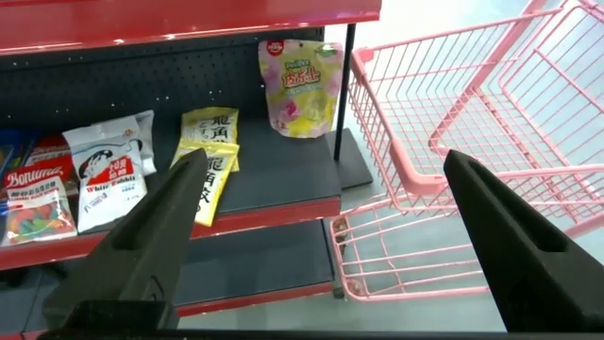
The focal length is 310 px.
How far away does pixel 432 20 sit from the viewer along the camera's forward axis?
2154 millimetres

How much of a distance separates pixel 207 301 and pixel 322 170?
0.532 m

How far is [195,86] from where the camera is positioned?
2.284 feet

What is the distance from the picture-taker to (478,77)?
0.698 meters

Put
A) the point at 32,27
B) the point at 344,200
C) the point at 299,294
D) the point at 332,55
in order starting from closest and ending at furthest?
the point at 32,27, the point at 332,55, the point at 299,294, the point at 344,200

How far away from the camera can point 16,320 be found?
87.0 centimetres

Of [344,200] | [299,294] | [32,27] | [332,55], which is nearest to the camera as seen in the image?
[32,27]

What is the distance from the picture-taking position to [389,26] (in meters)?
2.116

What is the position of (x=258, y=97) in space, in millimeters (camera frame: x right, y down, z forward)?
(-104, -176, 742)

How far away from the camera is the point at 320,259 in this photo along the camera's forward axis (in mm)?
943

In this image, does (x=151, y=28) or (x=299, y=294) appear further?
(x=299, y=294)

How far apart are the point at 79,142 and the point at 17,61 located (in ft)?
0.581

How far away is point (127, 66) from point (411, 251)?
0.957 m

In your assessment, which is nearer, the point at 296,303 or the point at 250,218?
the point at 250,218

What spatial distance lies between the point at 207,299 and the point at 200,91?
575mm

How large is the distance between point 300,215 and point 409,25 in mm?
1975

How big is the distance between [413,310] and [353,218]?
343mm

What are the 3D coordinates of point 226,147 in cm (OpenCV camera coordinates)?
(-16.1, -5.1, 66.6)

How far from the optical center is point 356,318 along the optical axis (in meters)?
0.938

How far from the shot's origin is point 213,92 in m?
0.714

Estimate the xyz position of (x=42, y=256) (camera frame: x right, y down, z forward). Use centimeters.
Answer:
(-48.4, 15.7, 58.5)

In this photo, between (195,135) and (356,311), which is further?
(356,311)

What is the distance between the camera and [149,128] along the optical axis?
70.6cm
